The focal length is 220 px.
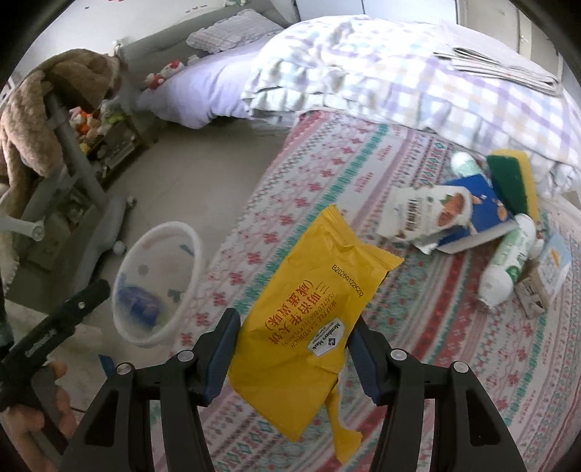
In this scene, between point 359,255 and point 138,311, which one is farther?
point 138,311

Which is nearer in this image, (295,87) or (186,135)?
(295,87)

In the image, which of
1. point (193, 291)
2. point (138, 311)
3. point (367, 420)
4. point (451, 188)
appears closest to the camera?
point (367, 420)

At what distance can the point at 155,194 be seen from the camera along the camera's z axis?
0.89 m

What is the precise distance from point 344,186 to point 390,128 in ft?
0.48

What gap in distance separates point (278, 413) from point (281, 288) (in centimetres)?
6.6

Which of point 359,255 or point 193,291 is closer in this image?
point 359,255

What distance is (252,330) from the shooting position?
0.340 feet

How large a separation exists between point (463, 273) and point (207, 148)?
1127 millimetres

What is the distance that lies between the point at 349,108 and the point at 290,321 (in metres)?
0.34

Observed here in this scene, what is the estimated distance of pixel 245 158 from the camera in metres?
0.84

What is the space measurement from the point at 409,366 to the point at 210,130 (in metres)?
1.34

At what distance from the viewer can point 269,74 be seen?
0.31 m

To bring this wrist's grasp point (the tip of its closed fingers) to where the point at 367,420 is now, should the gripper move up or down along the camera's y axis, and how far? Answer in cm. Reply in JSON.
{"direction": "down", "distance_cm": 10.0}

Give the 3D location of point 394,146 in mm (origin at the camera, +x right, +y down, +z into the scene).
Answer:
(148, -158, 274)

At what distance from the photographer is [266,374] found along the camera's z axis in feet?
0.32

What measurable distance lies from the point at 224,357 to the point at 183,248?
0.31 m

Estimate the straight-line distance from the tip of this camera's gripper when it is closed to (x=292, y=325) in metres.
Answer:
0.03

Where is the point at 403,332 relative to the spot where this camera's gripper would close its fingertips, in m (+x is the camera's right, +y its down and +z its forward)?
(0.095, 0.030, 0.040)

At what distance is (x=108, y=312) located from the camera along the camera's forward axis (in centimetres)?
63.0

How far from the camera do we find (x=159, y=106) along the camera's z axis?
86.1 centimetres

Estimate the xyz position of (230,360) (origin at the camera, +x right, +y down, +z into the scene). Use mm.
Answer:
(-29, 48, 93)

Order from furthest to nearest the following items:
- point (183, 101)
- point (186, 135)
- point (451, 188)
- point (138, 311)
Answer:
point (186, 135) > point (183, 101) > point (138, 311) > point (451, 188)

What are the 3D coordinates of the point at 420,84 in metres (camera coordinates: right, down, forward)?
(0.176, -0.235, 0.202)

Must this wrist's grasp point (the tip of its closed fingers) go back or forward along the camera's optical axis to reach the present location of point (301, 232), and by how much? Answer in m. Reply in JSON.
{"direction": "forward", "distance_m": 0.108}

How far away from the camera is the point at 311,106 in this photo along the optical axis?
1.145ft

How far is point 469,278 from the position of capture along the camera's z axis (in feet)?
0.57
